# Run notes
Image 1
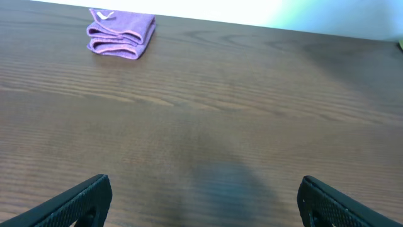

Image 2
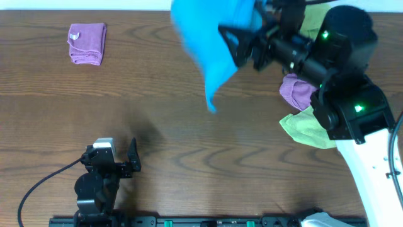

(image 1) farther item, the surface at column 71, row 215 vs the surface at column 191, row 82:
surface at column 191, row 82
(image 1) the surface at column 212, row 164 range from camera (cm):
25.4
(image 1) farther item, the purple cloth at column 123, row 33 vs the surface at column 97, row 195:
purple cloth at column 123, row 33
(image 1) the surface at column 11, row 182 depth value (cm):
21.5
